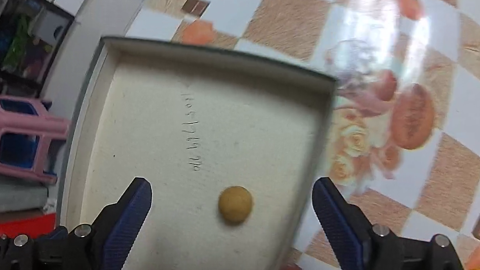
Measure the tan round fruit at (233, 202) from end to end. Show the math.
Actual size: about 2.3 cm
Endpoints: (219, 196), (250, 211)
Size in the image = sqrt((250 - 219)^2 + (211 - 196)^2) = 34 px
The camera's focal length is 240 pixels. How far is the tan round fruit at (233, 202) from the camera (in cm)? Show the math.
Depth = focal length * actual size / size in the image = 240 * 2.3 / 34 = 16.2 cm
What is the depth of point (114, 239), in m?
0.07
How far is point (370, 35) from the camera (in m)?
0.17
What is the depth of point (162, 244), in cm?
18.3
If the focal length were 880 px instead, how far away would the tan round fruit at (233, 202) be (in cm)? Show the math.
Depth = focal length * actual size / size in the image = 880 * 2.3 / 34 = 59.5 cm
